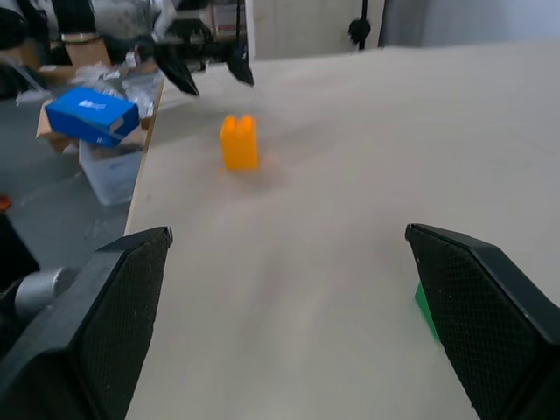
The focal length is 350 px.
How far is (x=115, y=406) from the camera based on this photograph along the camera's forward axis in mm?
64

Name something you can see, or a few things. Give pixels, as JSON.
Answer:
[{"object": "blue box", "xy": [93, 113]}]

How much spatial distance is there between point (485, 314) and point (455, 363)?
0.017 metres

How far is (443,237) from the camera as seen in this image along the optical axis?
0.084 metres

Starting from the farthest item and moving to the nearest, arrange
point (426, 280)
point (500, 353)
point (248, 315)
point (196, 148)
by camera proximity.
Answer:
point (196, 148) > point (248, 315) > point (426, 280) > point (500, 353)

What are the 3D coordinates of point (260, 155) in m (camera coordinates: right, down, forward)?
(-0.014, -0.053, 0.345)

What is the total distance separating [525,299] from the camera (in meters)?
0.061

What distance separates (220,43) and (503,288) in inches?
16.04

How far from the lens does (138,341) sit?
2.92 inches

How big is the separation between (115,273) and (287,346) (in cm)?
13.5

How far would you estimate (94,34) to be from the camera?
1.385ft

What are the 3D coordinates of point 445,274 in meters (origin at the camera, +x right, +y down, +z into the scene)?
(0.041, 0.016, 0.081)

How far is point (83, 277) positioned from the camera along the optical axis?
6.6 centimetres

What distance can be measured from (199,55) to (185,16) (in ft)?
0.137

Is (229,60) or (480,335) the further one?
(229,60)

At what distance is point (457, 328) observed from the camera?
0.075 meters

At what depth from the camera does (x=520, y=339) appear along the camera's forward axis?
0.058m

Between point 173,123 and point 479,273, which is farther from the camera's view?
point 173,123
